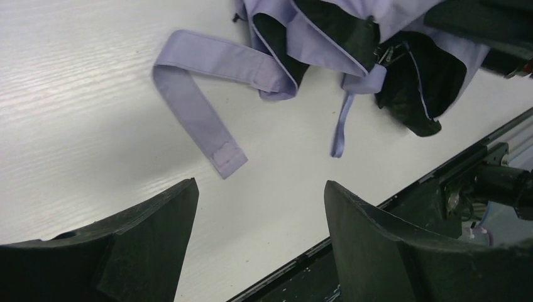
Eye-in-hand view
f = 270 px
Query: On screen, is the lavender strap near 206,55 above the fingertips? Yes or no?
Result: Yes
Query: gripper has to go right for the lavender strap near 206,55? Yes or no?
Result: No
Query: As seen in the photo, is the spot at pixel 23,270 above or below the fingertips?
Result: Below
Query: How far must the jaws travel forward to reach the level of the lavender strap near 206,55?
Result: 12.0 centimeters
